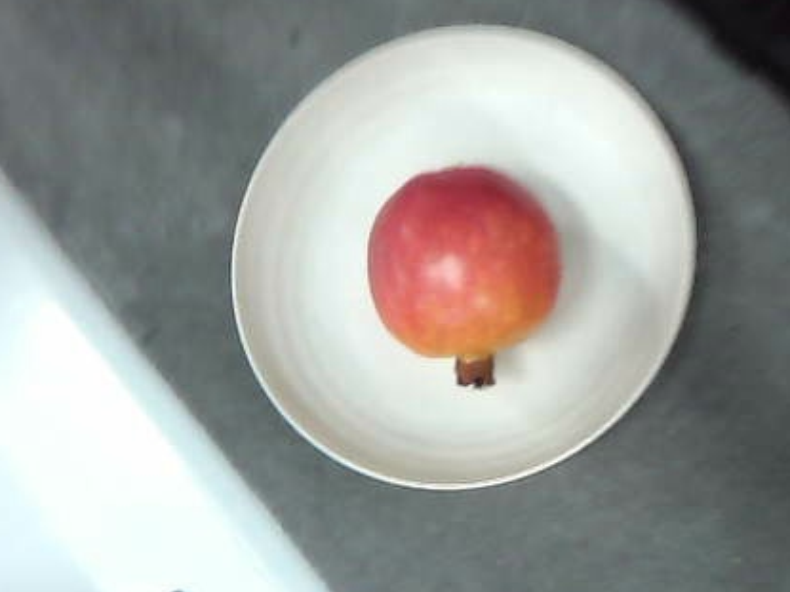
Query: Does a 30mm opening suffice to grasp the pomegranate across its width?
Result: Nope.
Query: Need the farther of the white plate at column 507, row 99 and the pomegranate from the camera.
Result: The white plate.
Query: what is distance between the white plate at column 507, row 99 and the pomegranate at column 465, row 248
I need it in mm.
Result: Approximately 112mm.
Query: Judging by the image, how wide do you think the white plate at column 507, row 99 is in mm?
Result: Approximately 202mm.
